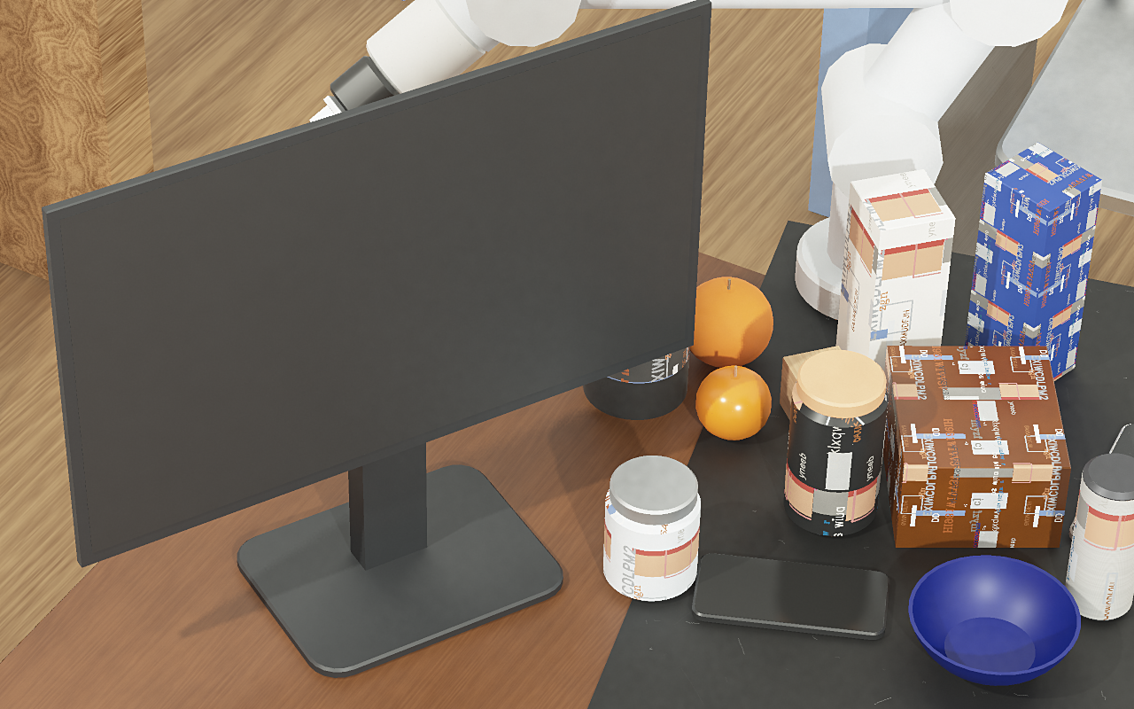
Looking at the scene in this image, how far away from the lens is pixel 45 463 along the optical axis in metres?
4.167

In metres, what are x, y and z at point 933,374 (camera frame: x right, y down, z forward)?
(0.295, 0.016, 2.734)

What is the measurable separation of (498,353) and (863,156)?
410mm

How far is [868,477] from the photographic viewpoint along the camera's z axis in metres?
2.674

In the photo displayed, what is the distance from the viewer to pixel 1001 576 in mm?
2636

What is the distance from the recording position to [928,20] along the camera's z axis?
9.064 ft

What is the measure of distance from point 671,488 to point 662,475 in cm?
1.7

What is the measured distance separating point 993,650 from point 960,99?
1.548 metres

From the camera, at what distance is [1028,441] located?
2.672 meters

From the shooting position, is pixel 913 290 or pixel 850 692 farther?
pixel 913 290

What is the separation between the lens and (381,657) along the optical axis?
8.485 ft

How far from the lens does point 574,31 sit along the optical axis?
4912 millimetres

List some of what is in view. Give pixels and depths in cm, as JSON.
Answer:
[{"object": "box", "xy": [1034, 255], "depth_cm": 275.3}, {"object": "bowl", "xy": [994, 619], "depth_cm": 263.4}]

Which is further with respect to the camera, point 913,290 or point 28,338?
point 28,338

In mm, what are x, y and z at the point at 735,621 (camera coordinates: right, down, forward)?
(130, 206, 2626)

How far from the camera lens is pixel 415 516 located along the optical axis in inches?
104.41

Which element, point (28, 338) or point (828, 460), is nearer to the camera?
point (828, 460)

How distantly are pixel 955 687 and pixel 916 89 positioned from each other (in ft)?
1.684
